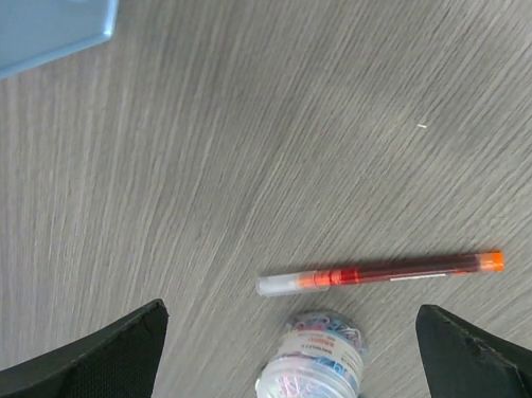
the pen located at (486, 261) lateral displacement from the gripper axis (mm; use signs: + is right) ... 97
the light blue tray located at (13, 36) left-right relation to gripper ... left
gripper advance to level with the pen (mm) ... 51
